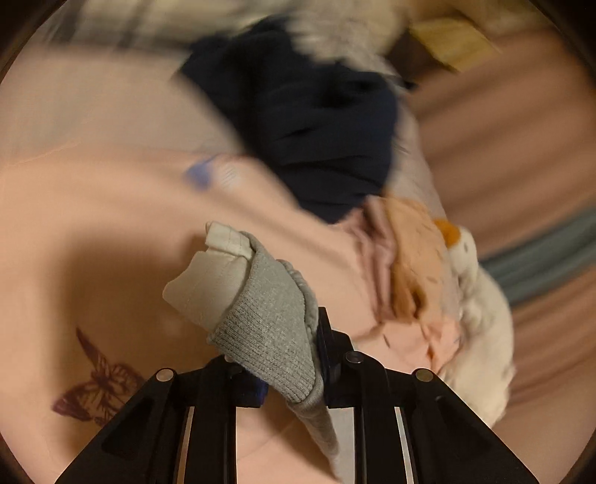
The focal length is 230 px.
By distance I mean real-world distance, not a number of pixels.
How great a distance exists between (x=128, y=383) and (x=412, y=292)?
0.319 metres

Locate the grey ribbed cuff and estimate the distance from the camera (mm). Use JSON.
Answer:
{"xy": [260, 316], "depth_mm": 81}

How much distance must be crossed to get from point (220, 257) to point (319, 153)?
146mm

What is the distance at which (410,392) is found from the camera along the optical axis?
6.1 cm

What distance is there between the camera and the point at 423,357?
0.383m

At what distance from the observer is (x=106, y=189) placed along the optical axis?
0.101 m

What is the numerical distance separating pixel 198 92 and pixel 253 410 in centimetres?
29.9

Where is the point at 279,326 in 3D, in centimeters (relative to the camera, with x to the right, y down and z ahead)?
(-0.7, 2.6, 8.3)

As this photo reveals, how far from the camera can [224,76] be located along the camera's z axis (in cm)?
18.0

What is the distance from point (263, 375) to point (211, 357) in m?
0.068

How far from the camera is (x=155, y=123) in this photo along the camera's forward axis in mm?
141

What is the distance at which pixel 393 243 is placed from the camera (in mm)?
309

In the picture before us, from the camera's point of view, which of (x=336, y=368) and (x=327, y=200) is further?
(x=327, y=200)

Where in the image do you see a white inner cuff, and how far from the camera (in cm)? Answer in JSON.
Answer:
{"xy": [212, 275], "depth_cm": 8.7}

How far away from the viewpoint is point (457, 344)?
0.438 m

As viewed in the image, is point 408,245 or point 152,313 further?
point 408,245

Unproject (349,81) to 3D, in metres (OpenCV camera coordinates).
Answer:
(0.052, -0.172, 0.174)

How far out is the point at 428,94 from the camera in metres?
0.878

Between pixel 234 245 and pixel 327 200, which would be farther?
pixel 327 200
